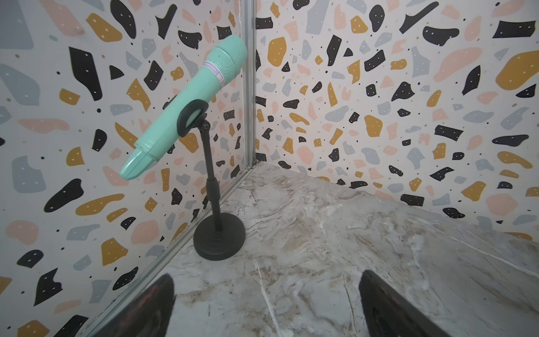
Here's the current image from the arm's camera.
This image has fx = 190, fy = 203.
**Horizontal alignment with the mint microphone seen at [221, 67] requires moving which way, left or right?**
left

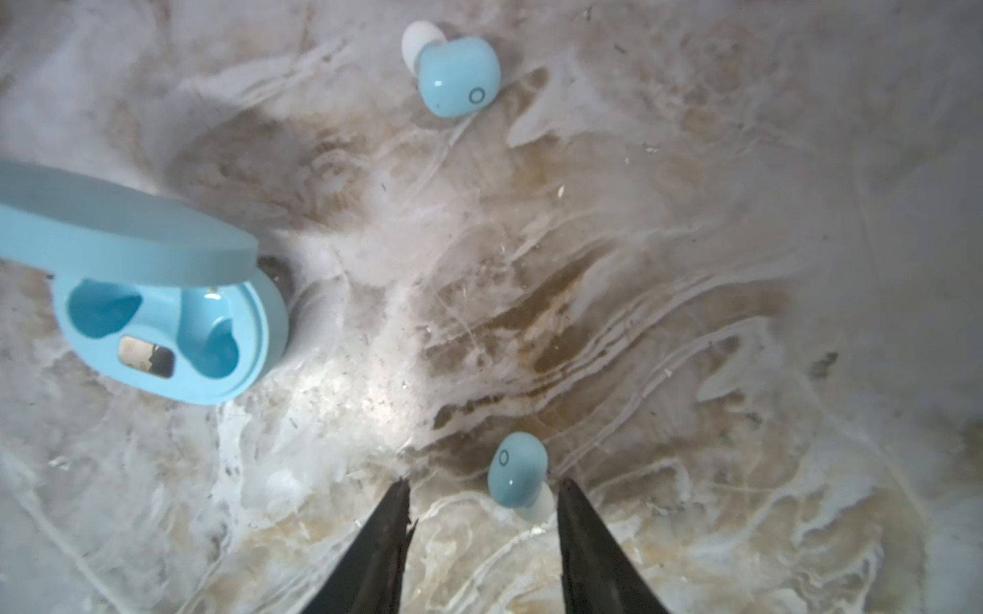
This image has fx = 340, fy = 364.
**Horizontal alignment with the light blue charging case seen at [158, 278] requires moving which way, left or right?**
left

